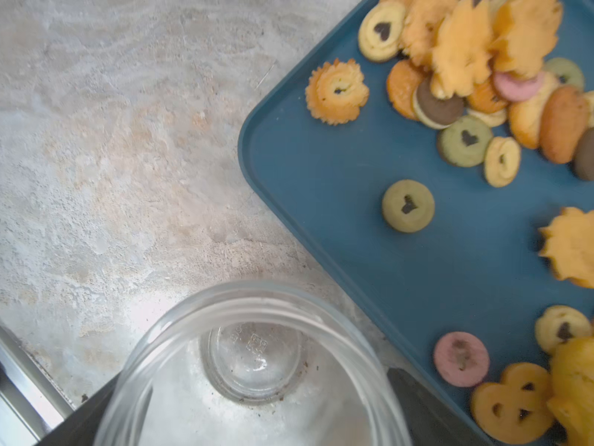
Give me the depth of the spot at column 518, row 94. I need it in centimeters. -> 17.4
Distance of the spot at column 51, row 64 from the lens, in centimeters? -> 16.4
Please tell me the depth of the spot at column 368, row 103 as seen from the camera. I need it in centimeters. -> 18.7
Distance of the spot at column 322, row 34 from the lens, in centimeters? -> 19.4
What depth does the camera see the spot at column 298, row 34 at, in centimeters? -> 19.1
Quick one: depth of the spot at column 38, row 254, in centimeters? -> 14.4
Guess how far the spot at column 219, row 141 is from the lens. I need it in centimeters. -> 17.2
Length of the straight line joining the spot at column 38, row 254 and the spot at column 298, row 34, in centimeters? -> 23.2
